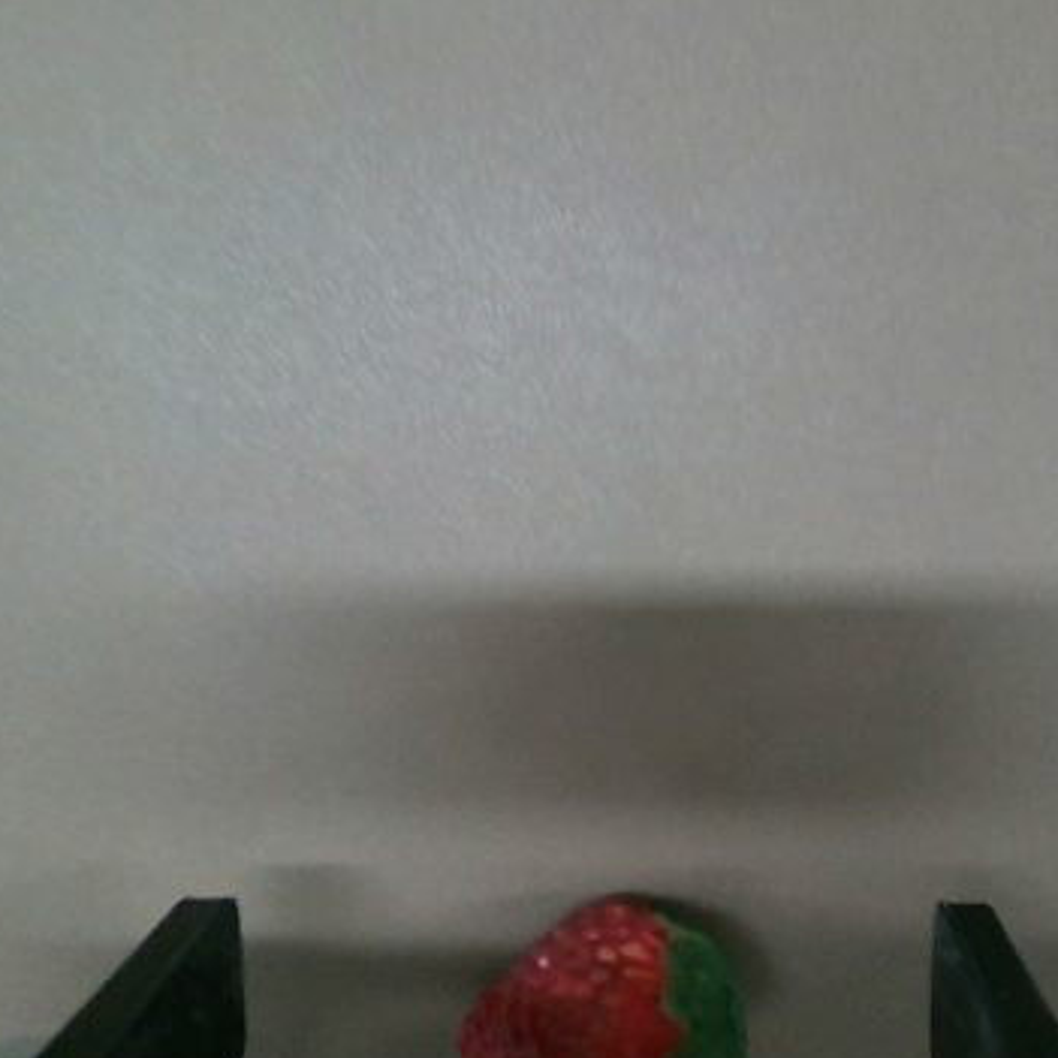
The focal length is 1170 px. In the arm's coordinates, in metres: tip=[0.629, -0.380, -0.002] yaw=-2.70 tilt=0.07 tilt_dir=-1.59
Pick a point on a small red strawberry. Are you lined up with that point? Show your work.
Small red strawberry: pixel (610, 1038)
Where the gripper would land: (590, 928)
Error right in the picture ≈ 0.002 m
Error up in the picture ≈ -0.007 m
Picture right, in the arm's axes = (cos(yaw), sin(yaw)) = (cos(-2.70), sin(-2.70)) = (-0.904, -0.427)
Picture up, in the arm's axes = (-sin(yaw), cos(yaw)) = (0.427, -0.904)
Move = error right · picture right + error up · picture up = 0.002 · (-0.904, -0.427) + (-0.007) · (0.427, -0.904) = (-0.005, 0.005) m
New position = tip + move = (0.629, -0.380) + (-0.005, 0.005) = (0.624, -0.375) m
Length of the move = √((-0.005)² + 0.005²) = 0.007 m
Lined up (within 0.02 m)? 0.007 < 0.02, so yes
